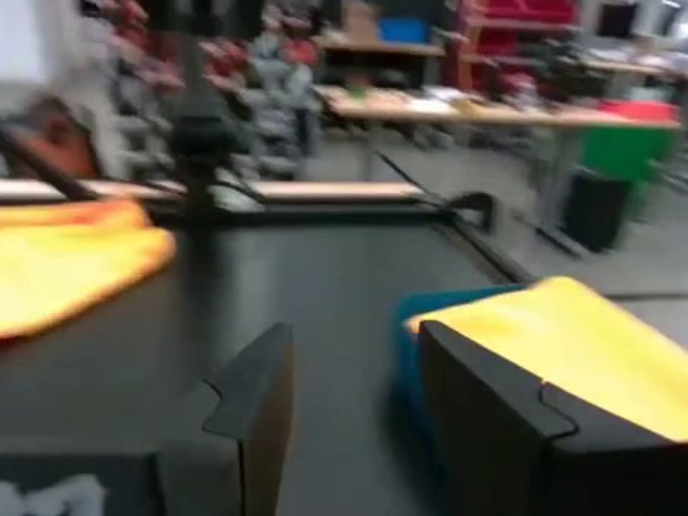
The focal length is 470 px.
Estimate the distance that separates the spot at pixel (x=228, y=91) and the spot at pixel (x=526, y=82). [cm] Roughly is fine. 150
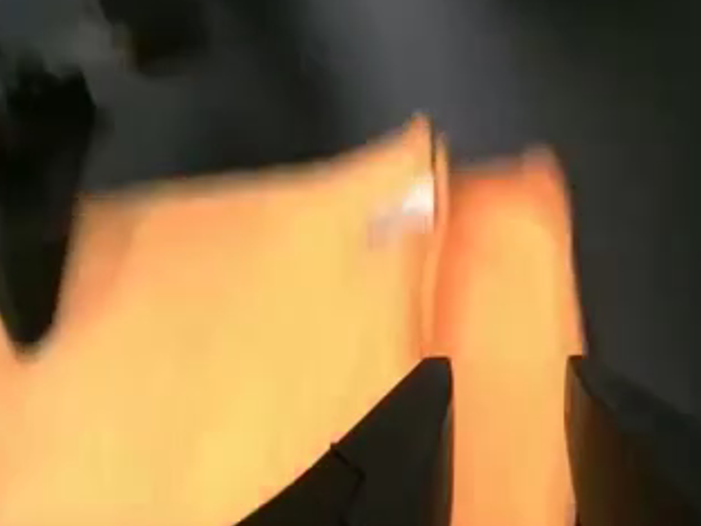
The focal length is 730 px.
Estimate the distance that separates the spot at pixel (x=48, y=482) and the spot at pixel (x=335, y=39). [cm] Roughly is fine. 19
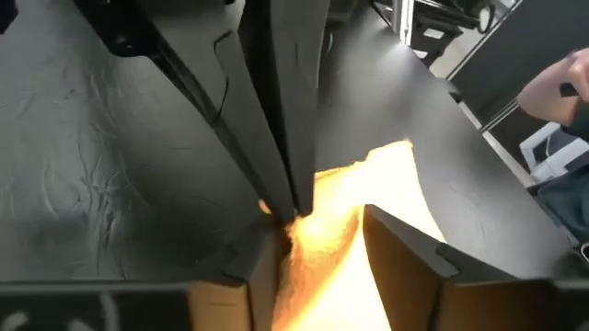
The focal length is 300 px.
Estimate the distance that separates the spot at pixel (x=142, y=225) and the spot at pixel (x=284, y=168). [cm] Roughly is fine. 8
